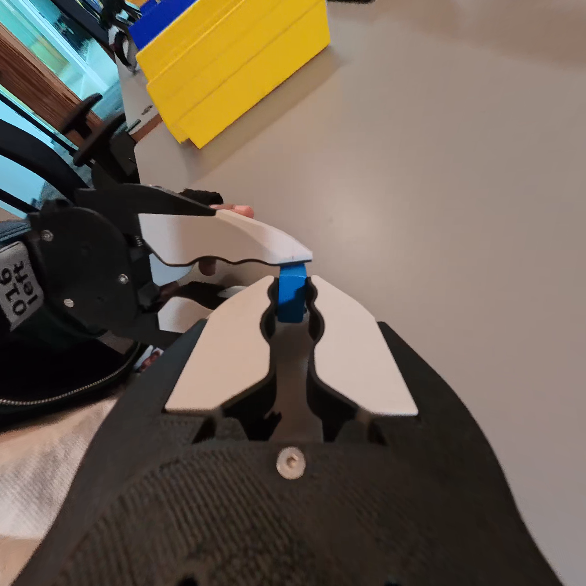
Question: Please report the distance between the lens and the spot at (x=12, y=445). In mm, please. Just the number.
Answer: 215

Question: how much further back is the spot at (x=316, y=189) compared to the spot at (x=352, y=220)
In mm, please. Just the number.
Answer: 37

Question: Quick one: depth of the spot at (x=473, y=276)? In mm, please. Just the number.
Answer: 170

